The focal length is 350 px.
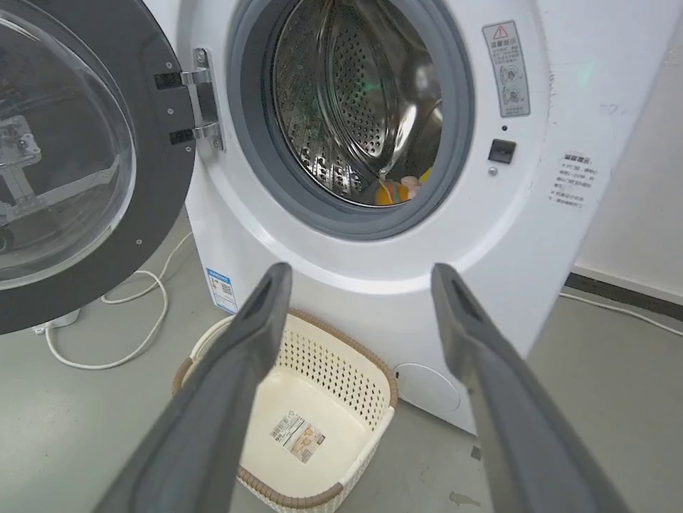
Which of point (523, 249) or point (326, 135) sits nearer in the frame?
point (523, 249)

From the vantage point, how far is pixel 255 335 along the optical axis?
0.083 m

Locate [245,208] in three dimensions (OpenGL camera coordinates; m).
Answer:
(-0.161, 0.081, -0.594)

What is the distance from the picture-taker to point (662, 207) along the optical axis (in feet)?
2.308

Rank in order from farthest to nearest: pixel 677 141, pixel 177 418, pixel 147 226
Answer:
pixel 677 141 → pixel 147 226 → pixel 177 418

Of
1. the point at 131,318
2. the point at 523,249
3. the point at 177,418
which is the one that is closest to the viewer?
the point at 177,418

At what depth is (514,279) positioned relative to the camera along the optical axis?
383mm

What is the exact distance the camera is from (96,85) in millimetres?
367

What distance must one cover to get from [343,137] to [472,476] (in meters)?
0.715

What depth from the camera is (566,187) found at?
1.014 feet

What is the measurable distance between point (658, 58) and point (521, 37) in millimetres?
102

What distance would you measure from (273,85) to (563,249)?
45.8cm

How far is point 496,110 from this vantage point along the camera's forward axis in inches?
12.86

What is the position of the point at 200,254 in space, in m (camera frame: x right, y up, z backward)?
(-0.282, 0.005, -0.709)

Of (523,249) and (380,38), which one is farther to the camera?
(380,38)

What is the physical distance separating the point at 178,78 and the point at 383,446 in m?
0.635

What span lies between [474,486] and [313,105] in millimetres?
787

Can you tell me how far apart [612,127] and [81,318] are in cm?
101.8

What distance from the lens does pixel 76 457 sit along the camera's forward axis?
1.857 feet

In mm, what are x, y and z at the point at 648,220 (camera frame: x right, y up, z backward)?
(676, 79, -728)

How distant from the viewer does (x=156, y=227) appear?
517 millimetres

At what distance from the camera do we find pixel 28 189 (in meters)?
0.377

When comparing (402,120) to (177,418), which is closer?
(177,418)
